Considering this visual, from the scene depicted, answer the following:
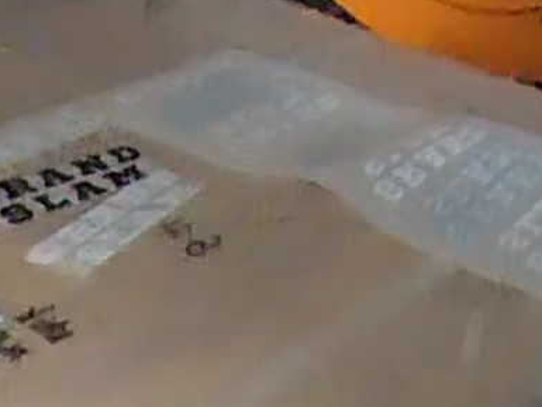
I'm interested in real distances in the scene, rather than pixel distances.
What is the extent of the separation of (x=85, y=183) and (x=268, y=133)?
95 mm

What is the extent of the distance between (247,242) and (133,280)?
5.4 cm

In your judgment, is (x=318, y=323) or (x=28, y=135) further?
(x=28, y=135)

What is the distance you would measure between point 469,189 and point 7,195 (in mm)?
217

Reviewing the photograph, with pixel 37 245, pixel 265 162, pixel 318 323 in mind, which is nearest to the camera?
pixel 318 323

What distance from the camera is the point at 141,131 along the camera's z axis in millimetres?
499

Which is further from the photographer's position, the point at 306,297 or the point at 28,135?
the point at 28,135

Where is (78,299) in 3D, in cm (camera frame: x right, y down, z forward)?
(-7.7, 3.9, 39.2)

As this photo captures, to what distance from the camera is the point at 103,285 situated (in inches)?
15.82

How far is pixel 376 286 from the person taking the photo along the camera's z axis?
400mm

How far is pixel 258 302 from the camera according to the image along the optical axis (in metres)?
0.396

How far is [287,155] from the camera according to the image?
47.8 centimetres

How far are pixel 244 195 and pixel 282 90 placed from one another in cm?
10.9

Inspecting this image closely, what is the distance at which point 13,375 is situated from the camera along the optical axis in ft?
1.165

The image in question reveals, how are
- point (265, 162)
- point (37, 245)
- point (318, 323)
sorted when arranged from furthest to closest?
1. point (265, 162)
2. point (37, 245)
3. point (318, 323)

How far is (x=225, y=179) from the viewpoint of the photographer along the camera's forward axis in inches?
18.29

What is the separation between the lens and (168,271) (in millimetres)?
410

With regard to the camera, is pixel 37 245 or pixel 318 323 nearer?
pixel 318 323

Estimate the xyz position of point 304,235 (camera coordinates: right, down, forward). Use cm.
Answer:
(1.5, 1.5, 43.0)

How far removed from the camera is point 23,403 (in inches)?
13.44

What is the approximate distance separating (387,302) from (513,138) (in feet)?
0.488

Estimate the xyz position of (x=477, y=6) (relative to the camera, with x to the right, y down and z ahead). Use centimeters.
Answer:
(22.5, -21.3, 104.3)
